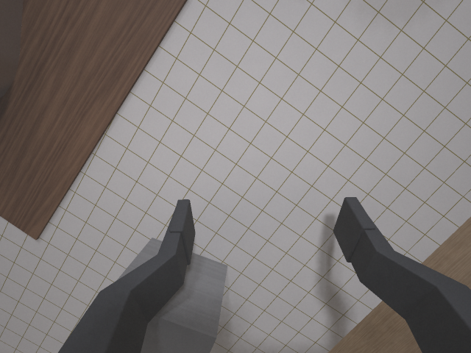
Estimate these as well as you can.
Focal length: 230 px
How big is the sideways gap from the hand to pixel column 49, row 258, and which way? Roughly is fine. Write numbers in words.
left five inches
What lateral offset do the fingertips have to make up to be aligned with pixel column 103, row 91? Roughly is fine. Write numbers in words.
left three inches
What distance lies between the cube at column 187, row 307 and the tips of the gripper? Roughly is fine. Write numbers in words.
two inches
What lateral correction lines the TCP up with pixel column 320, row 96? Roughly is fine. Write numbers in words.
right one inch
